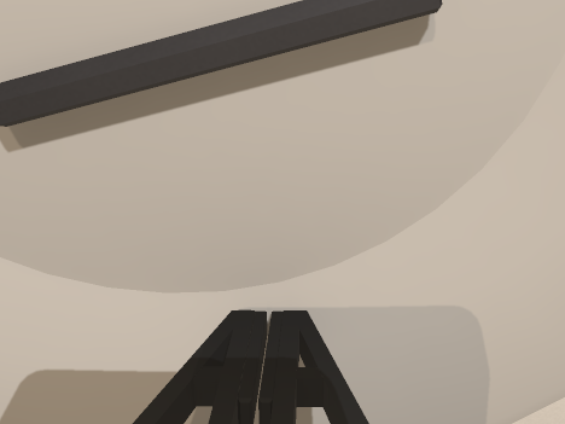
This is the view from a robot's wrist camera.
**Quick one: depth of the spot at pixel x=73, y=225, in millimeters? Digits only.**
115

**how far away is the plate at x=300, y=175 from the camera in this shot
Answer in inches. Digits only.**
4.3

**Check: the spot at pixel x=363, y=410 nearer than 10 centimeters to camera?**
No

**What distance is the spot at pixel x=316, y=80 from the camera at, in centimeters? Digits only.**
10.0

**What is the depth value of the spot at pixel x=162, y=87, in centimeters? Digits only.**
10.0

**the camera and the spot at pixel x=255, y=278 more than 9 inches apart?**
No

